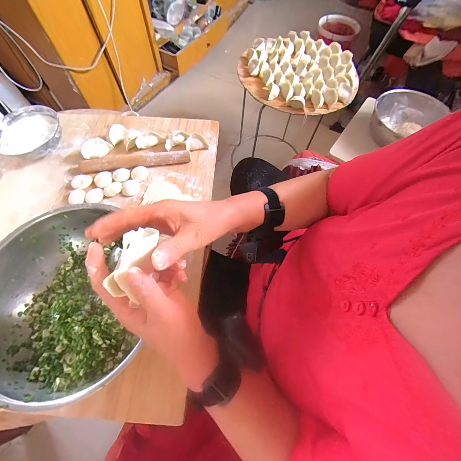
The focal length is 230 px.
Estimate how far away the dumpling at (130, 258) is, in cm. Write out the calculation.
Opposite edges: (147, 227), (118, 297)
True size ≈ 7.1 cm
Size in the image = sqrt((147 - 118)^2 + (297 - 227)^2) = 76 px
Depth = focal length * true size / size in the image = 230 * 7.1 / 76 = 21.5 cm
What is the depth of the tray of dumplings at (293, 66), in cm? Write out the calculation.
Opposite edges: (245, 68), (356, 68)
True size ≈ 37.8 cm
Size in the image = 356 - 245 = 111 px
Depth = focal length * true size / size in the image = 230 * 37.8 / 111 = 78.3 cm
